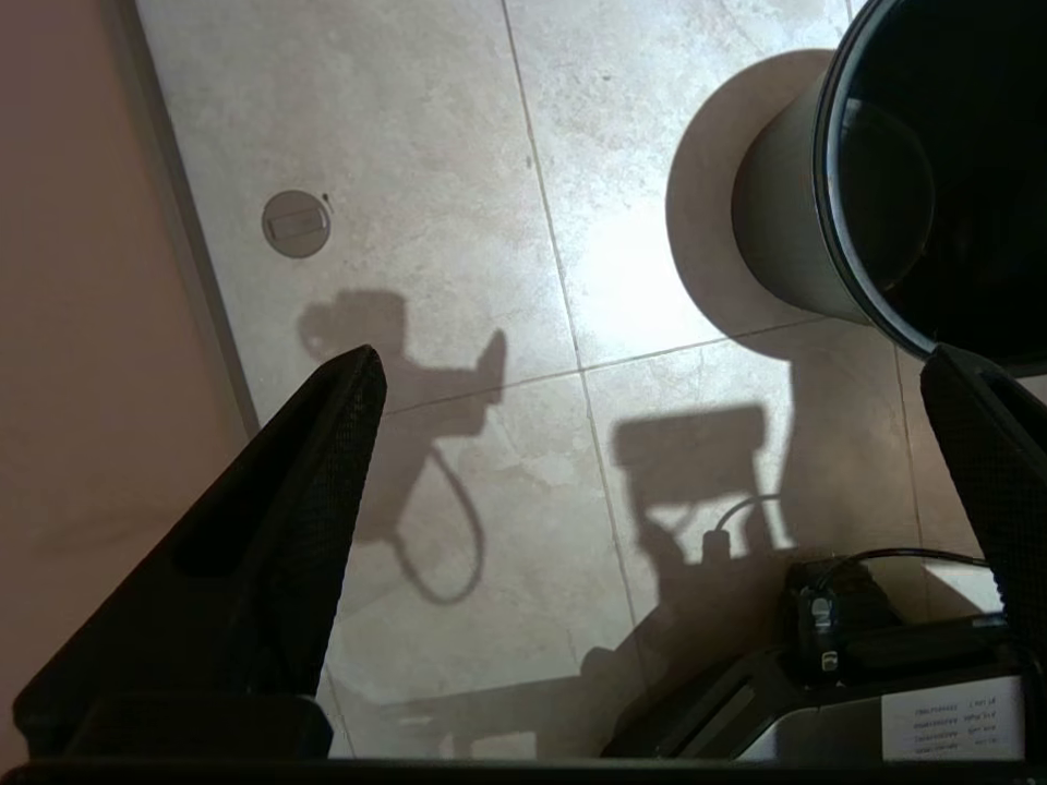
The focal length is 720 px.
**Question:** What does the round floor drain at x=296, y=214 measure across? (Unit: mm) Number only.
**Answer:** 58

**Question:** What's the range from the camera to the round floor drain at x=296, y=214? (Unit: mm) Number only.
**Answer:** 634

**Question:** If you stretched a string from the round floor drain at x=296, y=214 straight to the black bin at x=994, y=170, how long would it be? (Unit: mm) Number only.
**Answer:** 593

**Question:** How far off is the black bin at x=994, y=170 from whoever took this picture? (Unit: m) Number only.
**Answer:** 0.579

